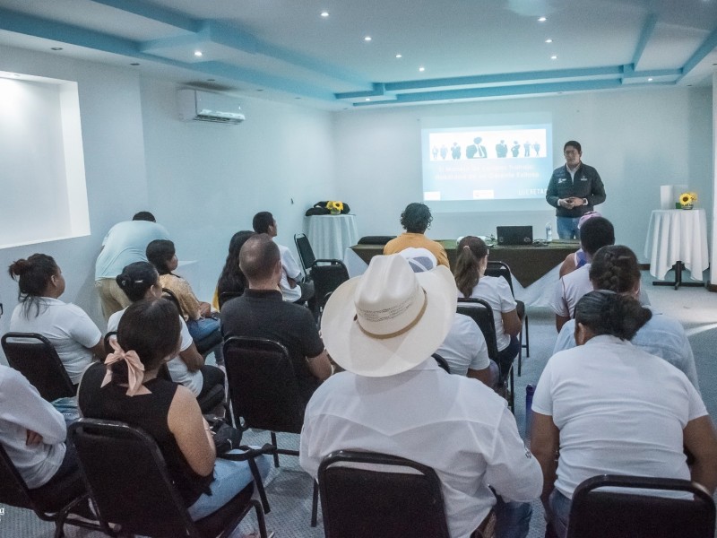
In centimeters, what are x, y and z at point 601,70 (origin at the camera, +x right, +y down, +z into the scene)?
(313, -255, 784)

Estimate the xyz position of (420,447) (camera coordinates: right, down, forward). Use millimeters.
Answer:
(142, 408, 1393)

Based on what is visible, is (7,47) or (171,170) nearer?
(7,47)

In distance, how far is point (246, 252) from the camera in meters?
2.68

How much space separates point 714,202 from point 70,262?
267 inches

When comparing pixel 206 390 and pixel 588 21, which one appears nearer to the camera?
pixel 206 390

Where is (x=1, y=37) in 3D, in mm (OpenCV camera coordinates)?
(-2459, -1595, 4199)

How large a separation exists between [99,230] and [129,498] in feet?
13.0

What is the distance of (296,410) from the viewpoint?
258cm

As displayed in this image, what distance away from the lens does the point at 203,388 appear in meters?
2.96

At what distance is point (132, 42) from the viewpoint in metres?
5.10

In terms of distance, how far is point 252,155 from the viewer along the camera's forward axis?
7.92m

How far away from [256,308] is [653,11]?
13.1 feet

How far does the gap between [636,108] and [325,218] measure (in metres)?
4.77

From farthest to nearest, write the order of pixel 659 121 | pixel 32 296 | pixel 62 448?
pixel 659 121 → pixel 32 296 → pixel 62 448

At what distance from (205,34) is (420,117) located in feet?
17.7

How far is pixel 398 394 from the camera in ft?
4.66

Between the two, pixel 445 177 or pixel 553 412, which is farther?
pixel 445 177

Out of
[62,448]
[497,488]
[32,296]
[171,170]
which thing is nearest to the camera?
[497,488]

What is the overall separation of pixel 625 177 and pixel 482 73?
2.72 meters

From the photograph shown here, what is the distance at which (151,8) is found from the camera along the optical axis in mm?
4445

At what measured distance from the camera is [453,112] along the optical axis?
31.6 ft

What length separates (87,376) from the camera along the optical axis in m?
1.83
